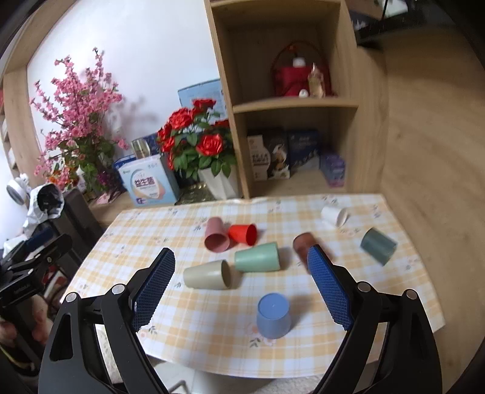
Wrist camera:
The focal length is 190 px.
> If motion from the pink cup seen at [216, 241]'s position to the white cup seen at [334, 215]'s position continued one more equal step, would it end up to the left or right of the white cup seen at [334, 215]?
right
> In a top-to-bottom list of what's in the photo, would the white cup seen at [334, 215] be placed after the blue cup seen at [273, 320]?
no
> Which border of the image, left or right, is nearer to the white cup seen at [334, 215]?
right
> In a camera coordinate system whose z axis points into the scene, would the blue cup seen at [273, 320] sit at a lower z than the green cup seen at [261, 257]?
yes
